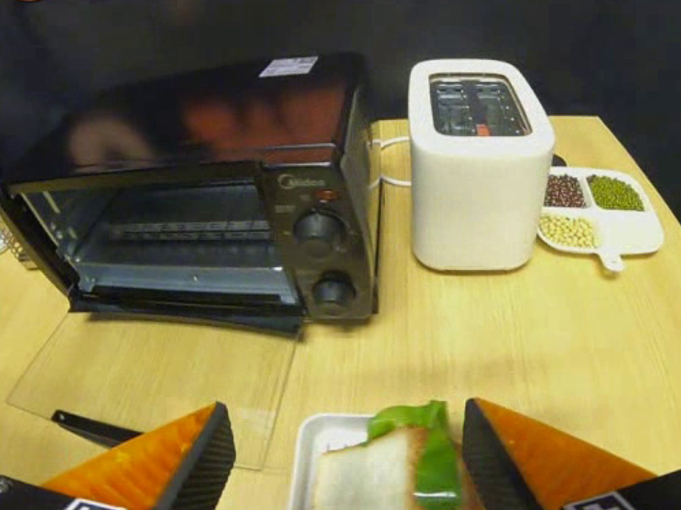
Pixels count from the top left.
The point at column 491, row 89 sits 0.398 m from the camera.
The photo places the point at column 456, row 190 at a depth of 0.354 m.
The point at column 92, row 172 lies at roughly 0.293 m from the camera.
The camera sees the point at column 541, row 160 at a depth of 0.322 m.
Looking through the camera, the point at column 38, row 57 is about 0.711 m away.
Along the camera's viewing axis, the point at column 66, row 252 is 0.399 m out.
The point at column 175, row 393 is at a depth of 0.359 m.
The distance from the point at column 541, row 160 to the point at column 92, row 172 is 0.347 m.
